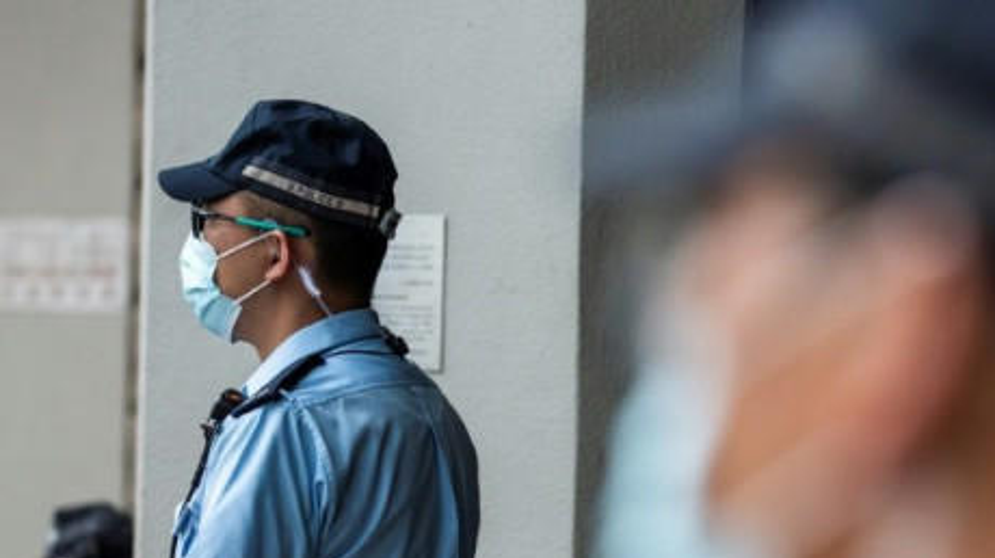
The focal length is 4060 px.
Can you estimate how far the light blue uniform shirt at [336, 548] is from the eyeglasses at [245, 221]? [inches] About 17 inches.
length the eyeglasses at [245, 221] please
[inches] I'd guess 5 inches.
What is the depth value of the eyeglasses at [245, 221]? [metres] The depth is 4.64 metres.
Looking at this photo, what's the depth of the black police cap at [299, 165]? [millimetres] I'd say 4621 millimetres.
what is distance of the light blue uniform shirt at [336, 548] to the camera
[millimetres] 4449 millimetres or so.
